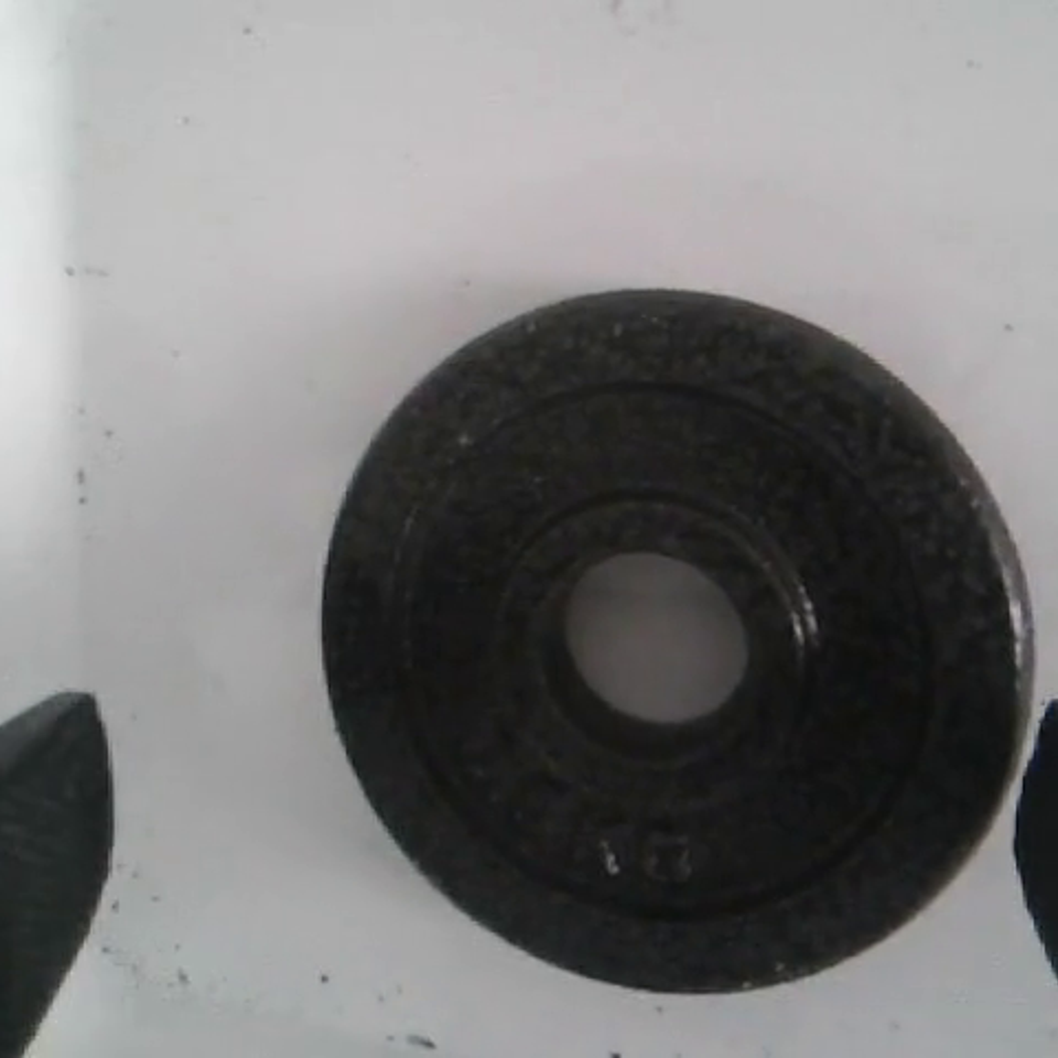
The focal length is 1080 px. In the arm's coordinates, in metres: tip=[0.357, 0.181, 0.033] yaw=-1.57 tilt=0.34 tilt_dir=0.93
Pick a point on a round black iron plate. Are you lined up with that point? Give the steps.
Round black iron plate: at (730, 849)
Spot straight below the gripper: (630, 688)
Error right in the image ≈ 0.015 m
Error up in the image ≈ -0.016 m
Image right, in the arm's axes = (cos(yaw), sin(yaw)) = (cos(-1.57), sin(-1.57)) = (0.001, -1.000)
Image up, in the arm's axes = (-sin(yaw), cos(yaw)) = (1.000, 0.001)
Move = error right * image right + error up * image up = 0.015 * (0.001, -1.000) + (-0.016) * (1.000, 0.001) = (-0.016, -0.015) m
New position = tip + move = (0.357, 0.181) + (-0.016, -0.015) = (0.341, 0.166) m
Length of the move = sqrt((-0.016)^2 + (-0.015)^2) = 0.022 m
Lined up (within 0.02 m)? 0.022 >= 0.02, so no
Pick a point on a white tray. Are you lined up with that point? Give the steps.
White tray: at (221, 219)
Spot straight below the gripper: (630, 688)
Error right in the image ≈ -0.063 m
Error up in the image ≈ 0.061 m
Image right, in the arm's axes = (cos(yaw), sin(yaw)) = (cos(-1.57), sin(-1.57)) = (0.001, -1.000)
Image up, in the arm's axes = (-sin(yaw), cos(yaw)) = (1.000, 0.001)
Move = error right * image right + error up * image up = -0.063 * (0.001, -1.000) + 0.061 * (1.000, 0.001) = (0.061, 0.063) m
New position = tip + move = (0.357, 0.181) + (0.061, 0.063) = (0.418, 0.244) m
Length of the move = sqrt(0.061^2 + 0.063^2) = 0.088 m
Lined up (within 0.02 m)? 0.088 >= 0.02, so no
